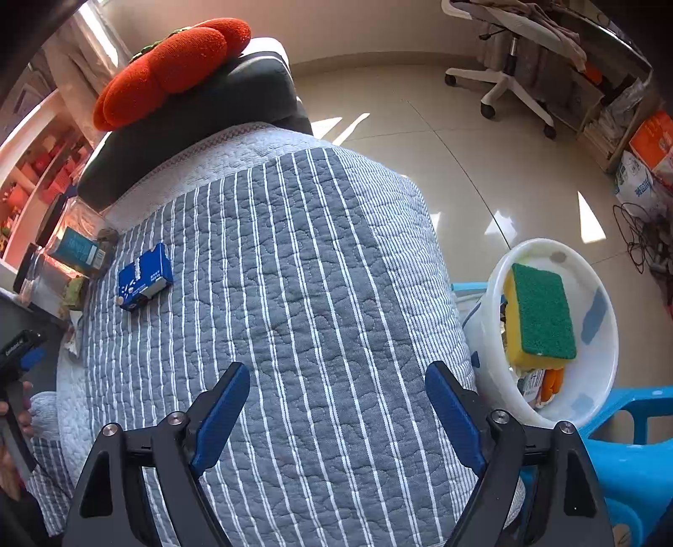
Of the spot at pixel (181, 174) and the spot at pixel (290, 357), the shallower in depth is the spot at pixel (290, 357).
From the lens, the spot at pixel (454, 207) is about 586 mm away.
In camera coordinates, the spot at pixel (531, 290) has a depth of 173 mm.
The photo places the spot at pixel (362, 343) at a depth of 226 mm.
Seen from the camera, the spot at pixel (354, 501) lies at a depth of 173 mm.
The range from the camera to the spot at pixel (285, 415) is 211 mm.
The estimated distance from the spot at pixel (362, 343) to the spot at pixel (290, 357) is 68 mm.
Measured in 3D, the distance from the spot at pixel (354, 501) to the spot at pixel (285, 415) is 102 mm.
